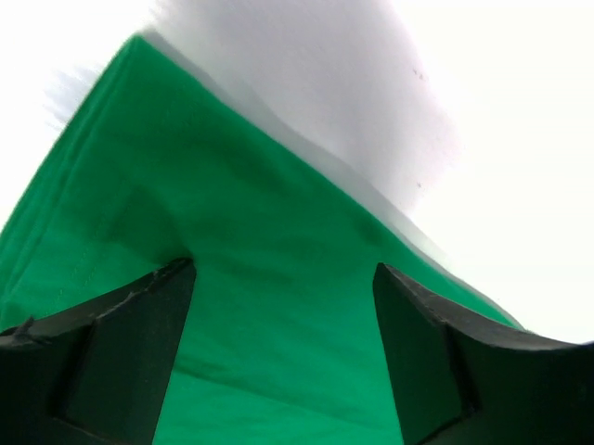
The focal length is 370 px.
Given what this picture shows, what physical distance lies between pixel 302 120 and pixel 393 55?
0.038 m

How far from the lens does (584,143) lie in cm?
16.4

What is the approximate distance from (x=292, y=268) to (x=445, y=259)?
84 mm

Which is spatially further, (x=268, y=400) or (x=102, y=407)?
(x=268, y=400)

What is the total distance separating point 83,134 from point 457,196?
0.152 m

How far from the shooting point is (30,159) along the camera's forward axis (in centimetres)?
11.9

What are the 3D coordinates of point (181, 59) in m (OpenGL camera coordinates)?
(-0.035, 0.051, -0.111)

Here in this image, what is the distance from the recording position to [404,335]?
108mm

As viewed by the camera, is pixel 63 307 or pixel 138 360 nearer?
pixel 138 360

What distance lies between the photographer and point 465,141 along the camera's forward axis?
0.494 ft

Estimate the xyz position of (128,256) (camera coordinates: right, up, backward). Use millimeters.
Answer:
(-67, -12, -145)

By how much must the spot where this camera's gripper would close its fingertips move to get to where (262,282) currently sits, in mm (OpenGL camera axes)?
(-10, -9, -19)

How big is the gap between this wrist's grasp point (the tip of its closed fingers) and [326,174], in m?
0.041

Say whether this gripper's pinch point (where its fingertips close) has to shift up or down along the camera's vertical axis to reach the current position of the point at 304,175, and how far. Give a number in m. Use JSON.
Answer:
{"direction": "up", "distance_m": 0.036}

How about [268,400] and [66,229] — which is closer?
[66,229]

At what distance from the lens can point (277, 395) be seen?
21.6cm

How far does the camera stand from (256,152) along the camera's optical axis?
13.2 cm

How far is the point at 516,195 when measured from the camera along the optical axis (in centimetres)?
17.5

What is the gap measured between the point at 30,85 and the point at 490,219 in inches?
7.67

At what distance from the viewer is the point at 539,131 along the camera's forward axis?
155 mm

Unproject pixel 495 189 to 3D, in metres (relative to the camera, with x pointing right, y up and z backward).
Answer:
(0.093, 0.017, -0.170)

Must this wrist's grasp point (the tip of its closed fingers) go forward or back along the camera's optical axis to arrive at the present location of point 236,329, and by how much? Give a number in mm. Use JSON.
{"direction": "forward", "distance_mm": 31}

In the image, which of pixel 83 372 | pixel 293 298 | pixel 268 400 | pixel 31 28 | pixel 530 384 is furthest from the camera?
pixel 268 400

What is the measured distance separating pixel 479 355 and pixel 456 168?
11.1 cm

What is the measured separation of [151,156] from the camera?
0.412 ft

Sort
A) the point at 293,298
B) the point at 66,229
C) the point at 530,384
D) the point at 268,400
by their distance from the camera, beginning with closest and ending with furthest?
the point at 530,384 → the point at 66,229 → the point at 293,298 → the point at 268,400

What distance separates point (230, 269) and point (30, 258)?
0.250 ft
